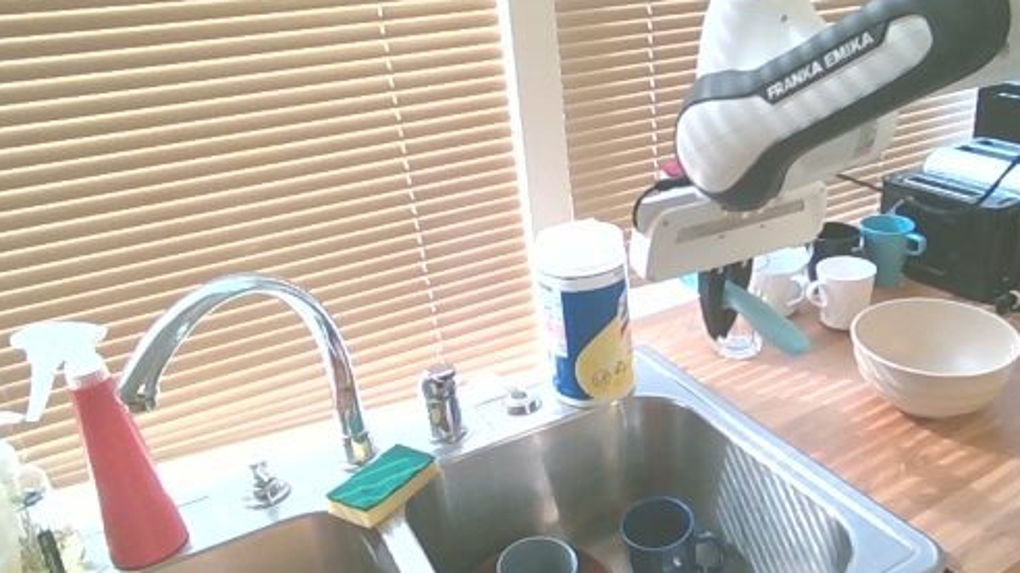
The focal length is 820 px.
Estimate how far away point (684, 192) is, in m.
0.738
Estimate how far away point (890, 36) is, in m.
0.462
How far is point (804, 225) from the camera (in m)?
0.807
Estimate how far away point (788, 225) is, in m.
0.797
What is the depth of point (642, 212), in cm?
73.1
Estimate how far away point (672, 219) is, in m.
0.729
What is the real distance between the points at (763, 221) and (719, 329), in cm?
13.0
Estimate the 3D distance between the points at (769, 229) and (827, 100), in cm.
29.4
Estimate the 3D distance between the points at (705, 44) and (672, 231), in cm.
16.4
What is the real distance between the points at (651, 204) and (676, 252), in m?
0.053
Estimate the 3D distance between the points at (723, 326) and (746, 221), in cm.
12.9
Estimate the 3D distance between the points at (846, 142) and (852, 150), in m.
0.014
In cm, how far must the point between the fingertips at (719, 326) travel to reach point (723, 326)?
1.5
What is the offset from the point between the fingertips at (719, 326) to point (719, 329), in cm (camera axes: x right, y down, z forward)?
-0.2, 0.1, -1.5
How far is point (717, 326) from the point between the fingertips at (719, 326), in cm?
1.6
